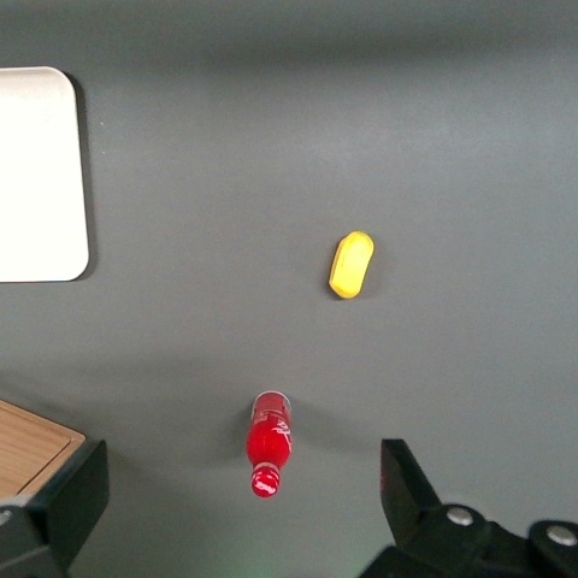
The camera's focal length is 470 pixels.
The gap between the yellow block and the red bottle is 15.5 cm.
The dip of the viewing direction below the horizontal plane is 81°.
